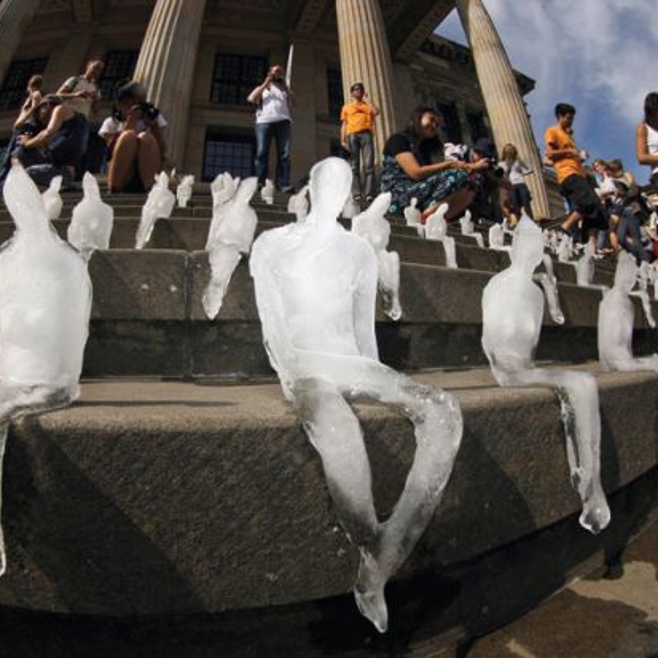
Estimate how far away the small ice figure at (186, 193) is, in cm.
572.3
